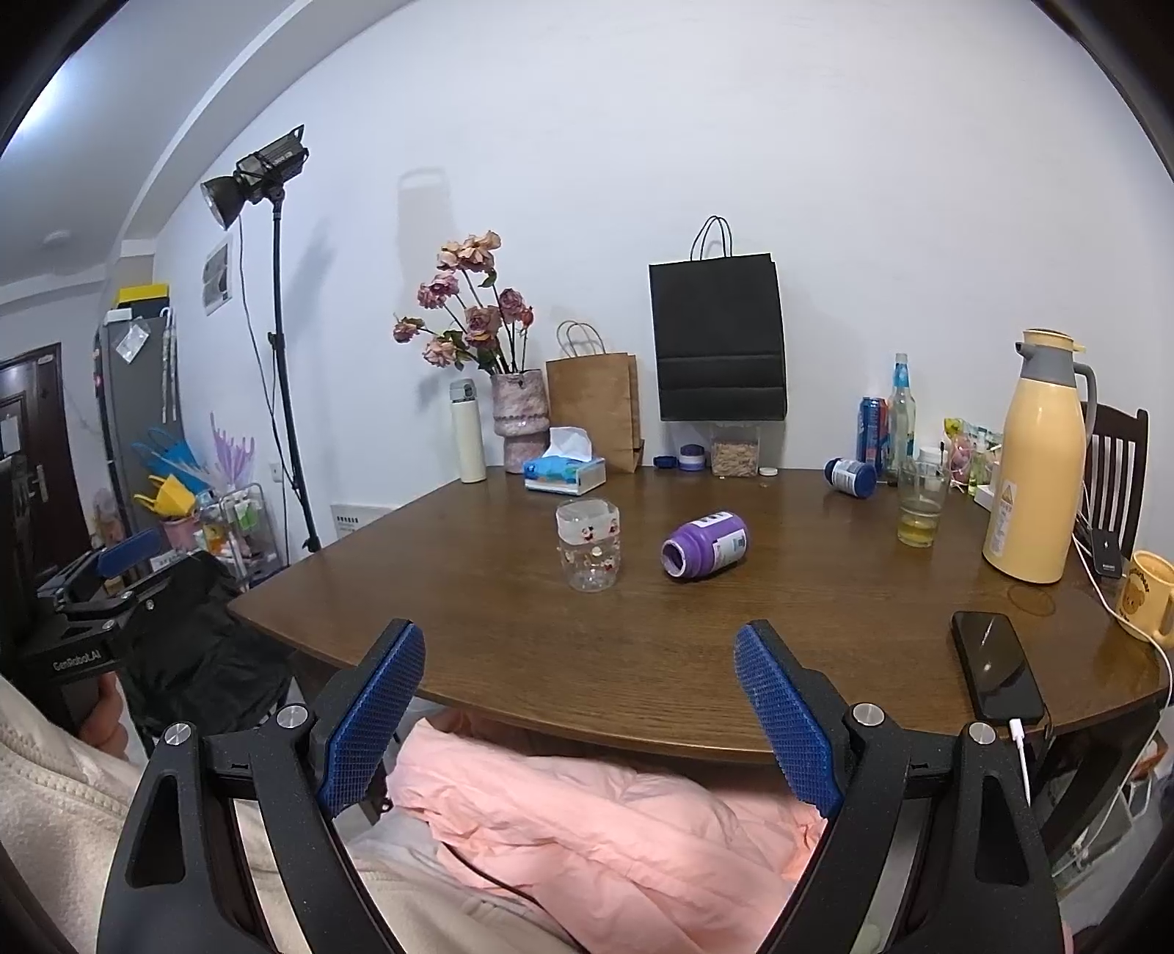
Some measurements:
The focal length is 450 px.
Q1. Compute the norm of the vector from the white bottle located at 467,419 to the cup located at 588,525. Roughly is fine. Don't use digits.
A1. six hundred nine millimetres

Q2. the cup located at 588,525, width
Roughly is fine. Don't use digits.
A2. sixty-five millimetres

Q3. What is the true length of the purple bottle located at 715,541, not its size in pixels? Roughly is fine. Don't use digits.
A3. one hundred seven millimetres

